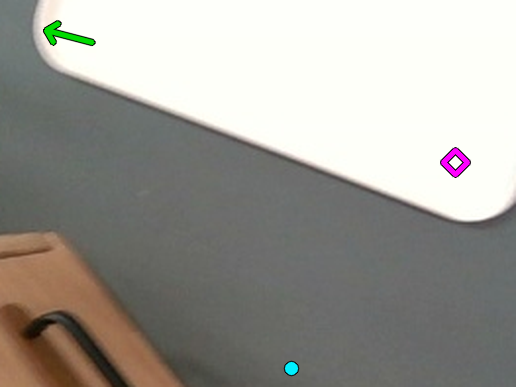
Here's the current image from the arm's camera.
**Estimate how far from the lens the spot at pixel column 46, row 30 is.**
It's roughly 619 mm from the lens.

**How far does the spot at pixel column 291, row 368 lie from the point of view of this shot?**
That's 572 mm.

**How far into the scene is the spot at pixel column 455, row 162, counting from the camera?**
It's 531 mm away.

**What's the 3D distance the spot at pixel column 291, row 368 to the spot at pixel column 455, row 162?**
Roughly 197 mm.

